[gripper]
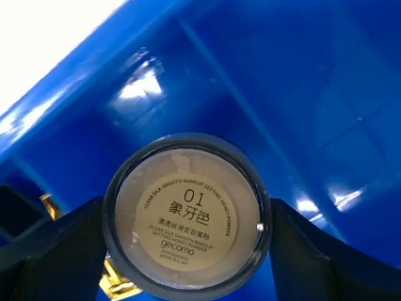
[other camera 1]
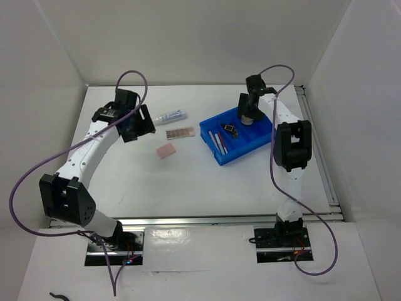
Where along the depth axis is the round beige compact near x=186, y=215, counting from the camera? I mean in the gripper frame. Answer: 12.1 centimetres
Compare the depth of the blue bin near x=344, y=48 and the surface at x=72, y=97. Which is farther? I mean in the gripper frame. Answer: the blue bin near x=344, y=48
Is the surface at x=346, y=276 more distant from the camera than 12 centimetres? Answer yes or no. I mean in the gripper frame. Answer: no
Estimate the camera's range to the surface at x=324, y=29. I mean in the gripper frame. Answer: 17.2 centimetres
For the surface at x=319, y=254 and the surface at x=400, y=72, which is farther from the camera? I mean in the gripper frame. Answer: the surface at x=400, y=72
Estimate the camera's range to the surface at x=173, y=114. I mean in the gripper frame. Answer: 19.0 centimetres
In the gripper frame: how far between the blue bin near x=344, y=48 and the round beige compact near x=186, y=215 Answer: 11.3 centimetres
